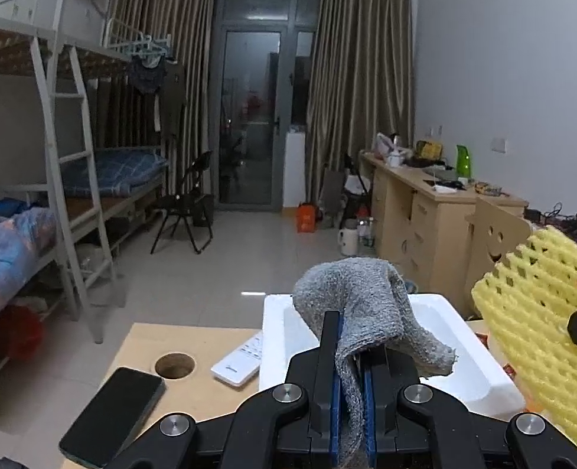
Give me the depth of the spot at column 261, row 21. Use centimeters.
around 334.1 cm
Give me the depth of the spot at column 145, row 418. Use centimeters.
around 37.0 cm
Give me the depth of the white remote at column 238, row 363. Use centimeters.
around 46.0 cm
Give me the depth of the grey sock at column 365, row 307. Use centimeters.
around 9.8 cm
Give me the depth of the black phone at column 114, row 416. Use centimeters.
around 35.3 cm
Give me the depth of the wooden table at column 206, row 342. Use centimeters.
around 52.8 cm
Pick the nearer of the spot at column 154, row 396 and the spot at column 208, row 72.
the spot at column 154, row 396
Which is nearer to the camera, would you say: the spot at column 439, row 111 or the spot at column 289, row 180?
the spot at column 439, row 111
